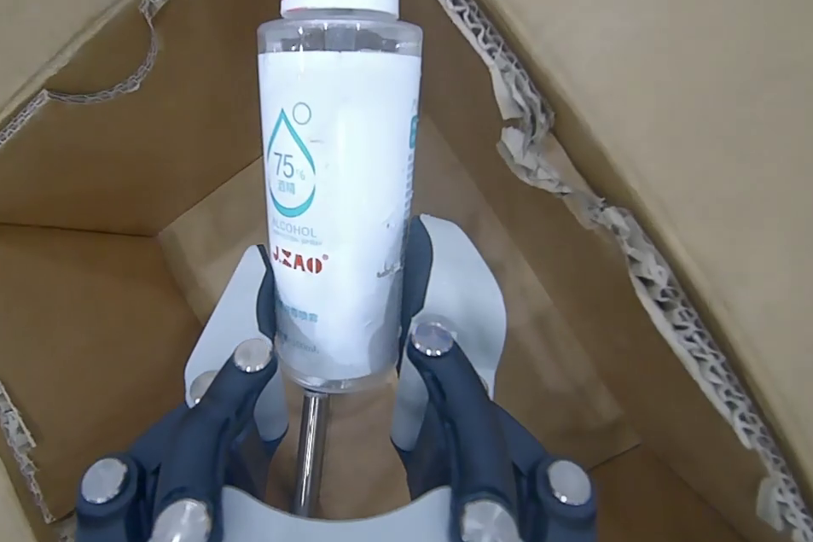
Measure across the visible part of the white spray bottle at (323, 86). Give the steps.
Real size ≈ 3.5 cm
Endpoints: (260, 86), (419, 86)
Size in the image = 419 - 260 = 159 px
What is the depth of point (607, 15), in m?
0.102
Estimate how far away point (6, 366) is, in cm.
17.8
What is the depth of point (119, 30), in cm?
15.3
